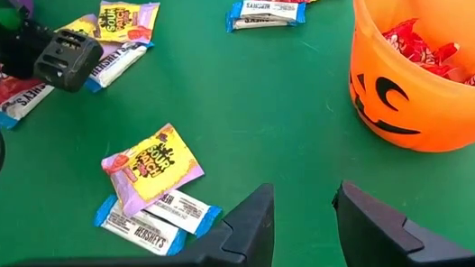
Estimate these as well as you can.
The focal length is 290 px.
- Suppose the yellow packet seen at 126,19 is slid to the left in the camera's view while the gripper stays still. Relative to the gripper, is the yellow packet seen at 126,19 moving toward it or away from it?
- Away from it
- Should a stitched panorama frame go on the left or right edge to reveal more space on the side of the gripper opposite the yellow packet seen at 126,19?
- Right
